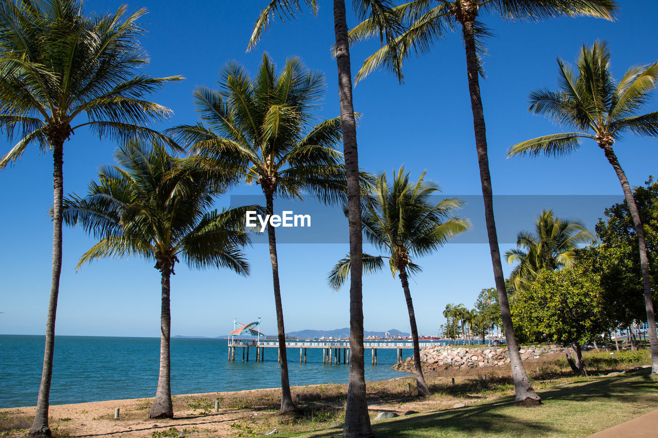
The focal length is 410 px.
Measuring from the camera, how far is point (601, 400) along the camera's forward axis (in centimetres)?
913

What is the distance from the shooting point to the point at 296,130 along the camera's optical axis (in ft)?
49.9

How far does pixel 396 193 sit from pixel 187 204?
32.3 ft

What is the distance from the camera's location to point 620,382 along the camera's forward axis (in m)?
12.3

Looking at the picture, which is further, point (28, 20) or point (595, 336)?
point (595, 336)

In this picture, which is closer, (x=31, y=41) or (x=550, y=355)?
(x=31, y=41)

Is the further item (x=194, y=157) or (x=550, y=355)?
(x=550, y=355)

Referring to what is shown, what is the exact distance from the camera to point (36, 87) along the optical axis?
427 inches

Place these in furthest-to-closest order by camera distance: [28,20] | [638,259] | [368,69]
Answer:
[638,259] > [368,69] > [28,20]

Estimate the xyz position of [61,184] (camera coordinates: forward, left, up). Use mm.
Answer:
(11484, 7447, 975)

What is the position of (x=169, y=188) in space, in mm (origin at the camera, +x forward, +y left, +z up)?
(14898, 5774, 1116)

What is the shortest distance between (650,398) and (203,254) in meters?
13.3

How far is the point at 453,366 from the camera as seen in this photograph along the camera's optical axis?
1857 inches

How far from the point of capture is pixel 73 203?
12414mm

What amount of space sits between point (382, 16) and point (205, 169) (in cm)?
775

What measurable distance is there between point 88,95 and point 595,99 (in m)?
17.8

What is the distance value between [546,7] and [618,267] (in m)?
12.6

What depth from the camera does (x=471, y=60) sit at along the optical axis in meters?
11.8

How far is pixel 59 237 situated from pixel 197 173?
5.28 m

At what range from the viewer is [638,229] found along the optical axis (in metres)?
15.4

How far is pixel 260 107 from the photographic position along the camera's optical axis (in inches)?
611

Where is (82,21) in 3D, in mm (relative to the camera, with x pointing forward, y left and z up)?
(11094, 6640, 5317)

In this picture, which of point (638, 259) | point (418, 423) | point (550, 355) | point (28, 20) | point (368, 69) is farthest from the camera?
point (550, 355)
